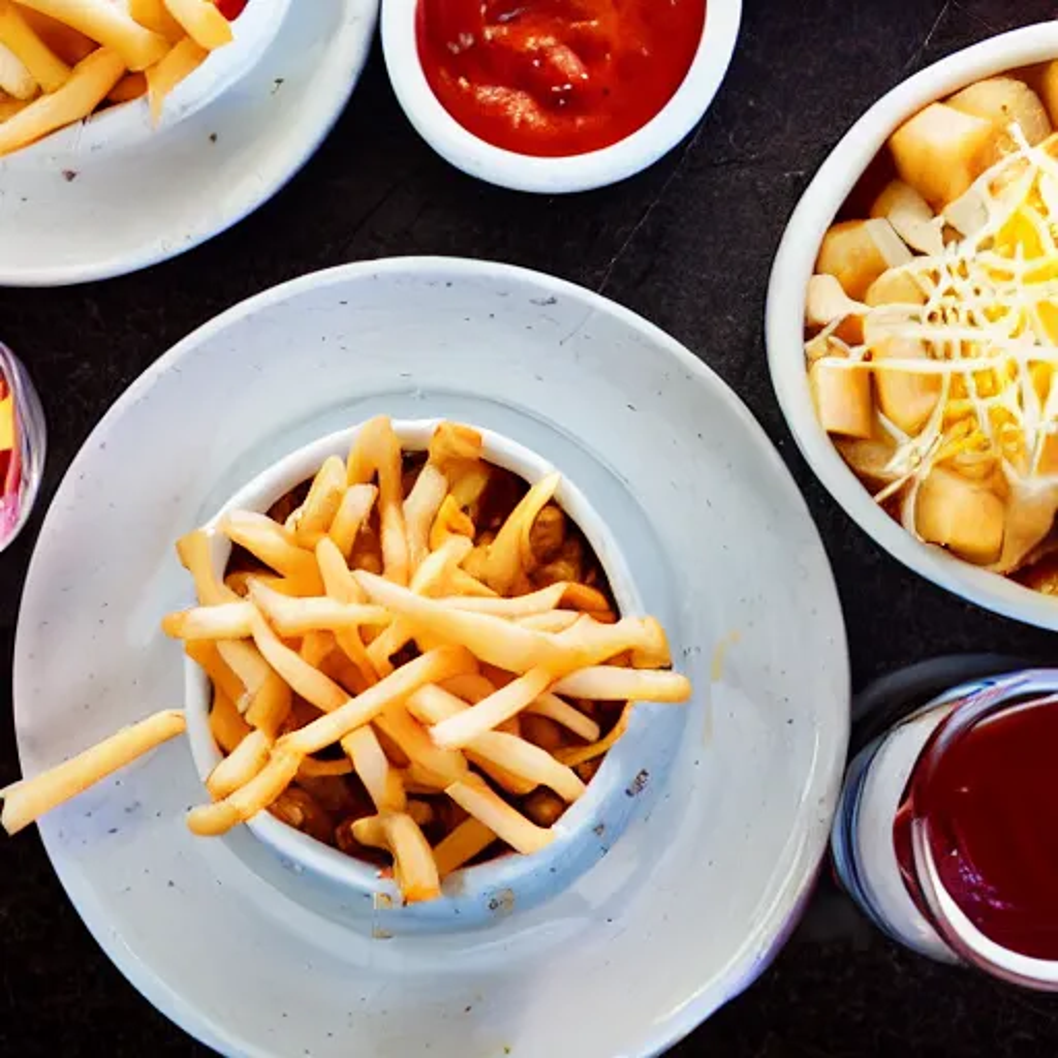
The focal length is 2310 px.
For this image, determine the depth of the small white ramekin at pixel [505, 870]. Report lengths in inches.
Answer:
19.9 inches
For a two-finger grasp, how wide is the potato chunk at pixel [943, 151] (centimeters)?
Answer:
2.0 centimeters
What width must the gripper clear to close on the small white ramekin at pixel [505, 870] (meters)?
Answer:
0.103 meters
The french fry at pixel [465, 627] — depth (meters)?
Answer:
0.471 meters
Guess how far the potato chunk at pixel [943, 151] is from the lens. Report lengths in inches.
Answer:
20.0 inches
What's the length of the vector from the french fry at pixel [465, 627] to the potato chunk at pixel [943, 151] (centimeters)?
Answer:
15.1 centimeters
